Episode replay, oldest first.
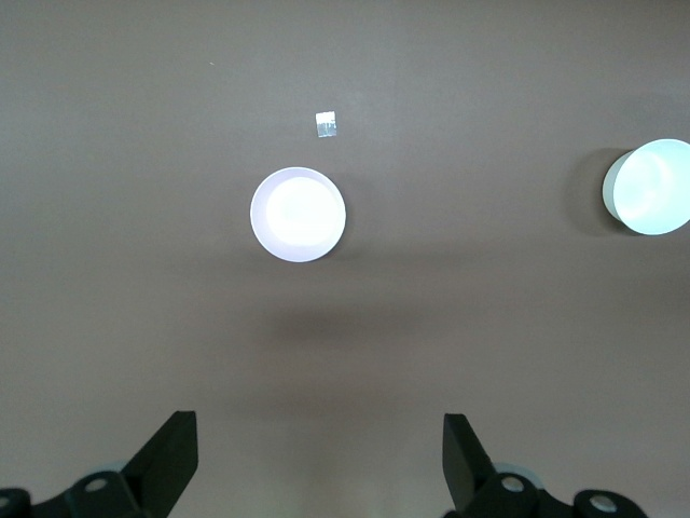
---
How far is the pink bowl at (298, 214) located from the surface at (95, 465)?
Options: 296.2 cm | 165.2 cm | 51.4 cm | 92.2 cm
51.4 cm

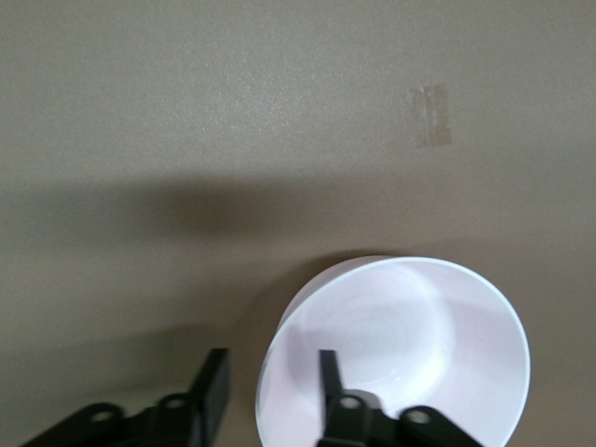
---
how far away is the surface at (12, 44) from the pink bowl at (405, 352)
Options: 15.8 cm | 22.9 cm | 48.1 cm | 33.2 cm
22.9 cm

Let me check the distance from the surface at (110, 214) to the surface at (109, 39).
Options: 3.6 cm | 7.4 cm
7.4 cm

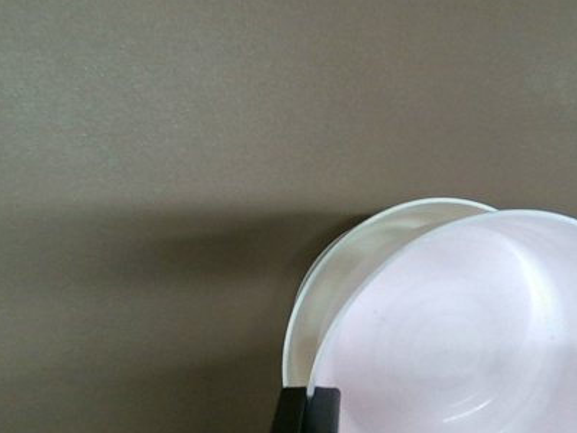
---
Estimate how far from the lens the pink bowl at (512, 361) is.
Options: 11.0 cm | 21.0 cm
21.0 cm

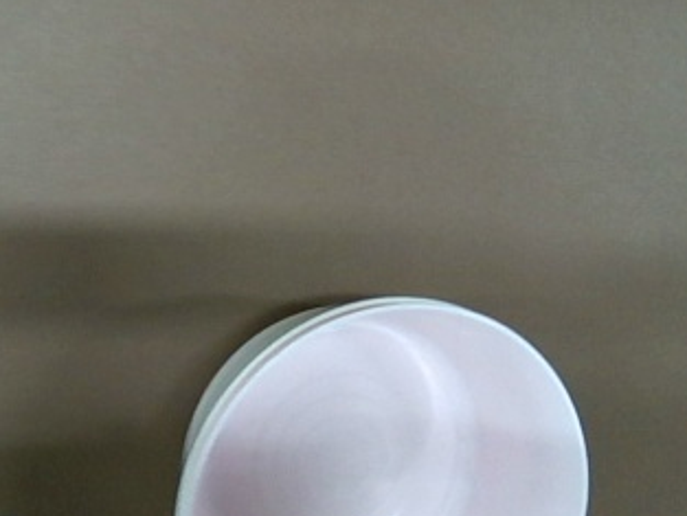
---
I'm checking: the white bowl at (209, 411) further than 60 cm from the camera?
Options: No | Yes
No

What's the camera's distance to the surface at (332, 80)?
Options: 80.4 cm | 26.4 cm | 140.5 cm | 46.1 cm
26.4 cm

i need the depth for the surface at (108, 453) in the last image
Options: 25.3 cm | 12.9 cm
25.3 cm

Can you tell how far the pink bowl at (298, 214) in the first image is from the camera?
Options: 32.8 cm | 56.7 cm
56.7 cm

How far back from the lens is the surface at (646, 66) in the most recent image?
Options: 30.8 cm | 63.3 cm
30.8 cm

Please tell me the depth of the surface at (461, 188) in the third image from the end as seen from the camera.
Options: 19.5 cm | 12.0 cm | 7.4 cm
19.5 cm

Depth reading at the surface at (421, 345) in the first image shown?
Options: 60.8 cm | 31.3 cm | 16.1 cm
60.8 cm

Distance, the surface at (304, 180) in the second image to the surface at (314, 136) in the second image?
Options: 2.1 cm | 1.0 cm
2.1 cm

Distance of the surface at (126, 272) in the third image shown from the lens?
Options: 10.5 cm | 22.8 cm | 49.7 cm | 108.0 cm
22.8 cm

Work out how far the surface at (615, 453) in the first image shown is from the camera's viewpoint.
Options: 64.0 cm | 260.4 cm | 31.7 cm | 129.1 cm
64.0 cm

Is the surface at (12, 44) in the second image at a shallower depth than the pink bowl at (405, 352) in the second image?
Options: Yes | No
Yes

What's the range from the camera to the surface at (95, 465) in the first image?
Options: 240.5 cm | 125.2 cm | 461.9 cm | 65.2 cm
65.2 cm

